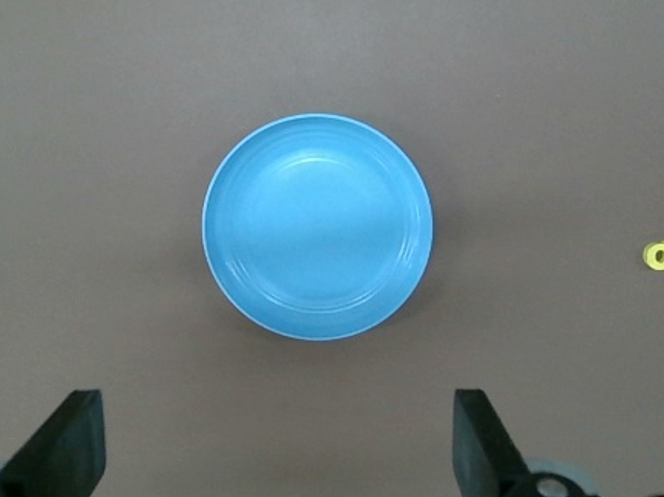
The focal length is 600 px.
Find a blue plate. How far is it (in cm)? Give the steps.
Position in the image: (318, 210)
Edges: (203, 227), (431, 227)
Span in pixels = 431 − 203 = 228 px
True span ≈ 19.6 cm
Distance = focal length × true span / span in pixels = 600 × 19.6 / 228 = 51.6 cm
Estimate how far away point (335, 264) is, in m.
0.530
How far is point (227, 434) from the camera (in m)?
0.556
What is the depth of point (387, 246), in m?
0.527
